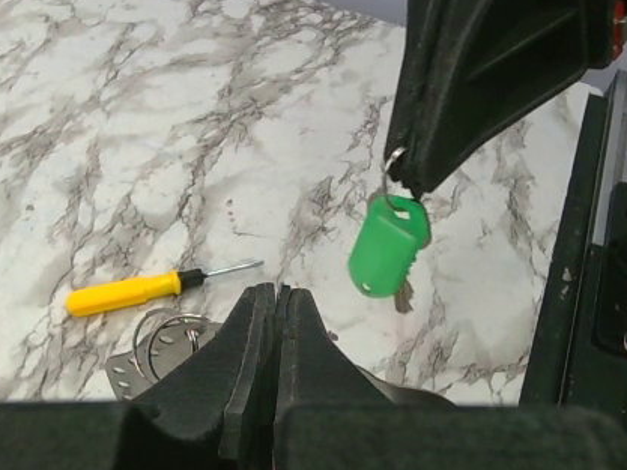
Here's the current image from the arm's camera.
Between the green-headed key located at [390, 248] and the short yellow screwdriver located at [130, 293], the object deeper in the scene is the short yellow screwdriver.
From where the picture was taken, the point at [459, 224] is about 526 millimeters away.
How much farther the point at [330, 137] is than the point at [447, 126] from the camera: 397 millimeters.
